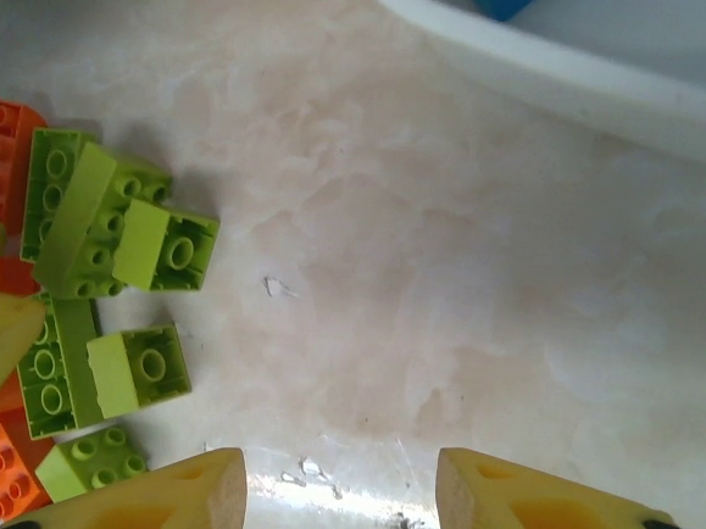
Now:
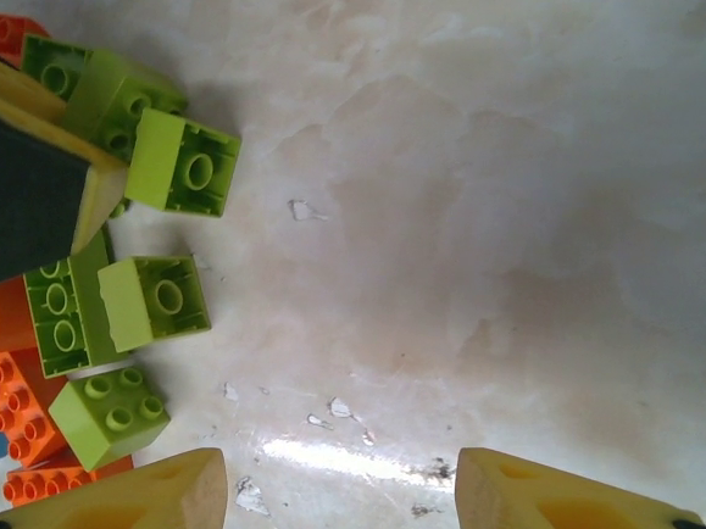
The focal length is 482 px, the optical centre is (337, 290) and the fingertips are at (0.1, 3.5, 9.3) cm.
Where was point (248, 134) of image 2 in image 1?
[226, 216]
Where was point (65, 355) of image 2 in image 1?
[51, 416]
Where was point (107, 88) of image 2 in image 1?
[101, 174]
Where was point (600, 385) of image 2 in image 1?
[536, 448]
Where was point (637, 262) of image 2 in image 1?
[562, 343]
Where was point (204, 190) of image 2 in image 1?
[185, 268]
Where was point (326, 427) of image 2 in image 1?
[298, 484]
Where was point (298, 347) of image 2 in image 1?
[272, 410]
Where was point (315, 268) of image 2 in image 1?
[287, 339]
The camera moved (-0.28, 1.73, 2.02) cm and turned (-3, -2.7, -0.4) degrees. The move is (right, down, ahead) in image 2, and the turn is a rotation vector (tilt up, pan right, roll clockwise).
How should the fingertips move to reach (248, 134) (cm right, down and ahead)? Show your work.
Same point in image 1: (226, 216)
Lens distortion: small
Corrected for the turn = (226, 216) rotated by (3, 2.7, 0.4) degrees = (249, 190)
Disparity in y = 190 - 134 = 56 px
Pixels from centre = 190 - 290 = -100 px
Depth = (focal length * move down - pixels from centre * move ahead) / disparity = (482 * 1.73 - (-100) * 2.02) / 56 = (833.86 - (-202)) / 56 = 1035.86 / 56 = 18.5 cm
Right of the camera = (x - centre x) * depth / focal length = (248 - 337) * 18.5 / 482 = -3.4 cm
Down from the camera = (y - centre y) * depth / focal length = (134 - 290) * 18.5 / 482 = -6.0 cm
Offset = (right, down, depth) - fingertips = (-3.4, -6.0, 18.5) - (0.1, 3.5, 9.3) = (-3.5, -9.5, 9.2) cm
Would the fingertips close on that exact spot? no
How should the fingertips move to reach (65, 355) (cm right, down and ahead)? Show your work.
Same point in image 1: (51, 416)
Lens distortion: small
Corrected for the turn = (51, 416) rotated by (3, 2.7, 0.4) degrees = (83, 385)
Disparity in y = 385 - 355 = 30 px
Pixels from centre = 385 - 290 = 95 px
Depth = (focal length * move down - pixels from centre * move ahead) / disparity = (482 * 1.73 - 95 * 2.02) / 30 = (833.86 - 191.9) / 30 = 641.96 / 30 = 21.4 cm
Right of the camera: about -12.3 cm
Down from the camera: about 2.9 cm
Offset = (right, down, depth) - fingertips = (-12.3, 2.9, 21.4) - (0.1, 3.5, 9.3) = (-12.4, -0.6, 12.1) cm
Would the fingertips close on that exact spot? no
